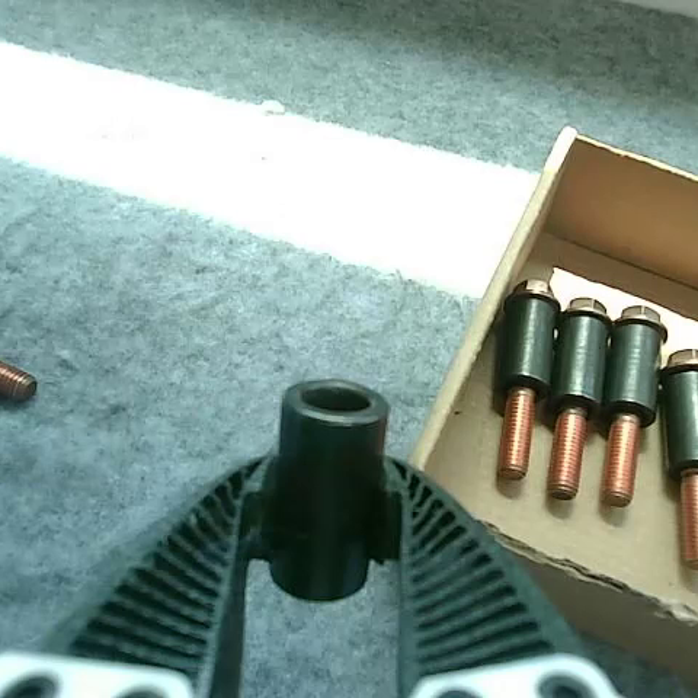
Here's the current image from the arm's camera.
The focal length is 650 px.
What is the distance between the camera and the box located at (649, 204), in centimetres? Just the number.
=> 25
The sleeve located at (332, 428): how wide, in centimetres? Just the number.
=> 2
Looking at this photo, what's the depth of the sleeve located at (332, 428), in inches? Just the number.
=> 4
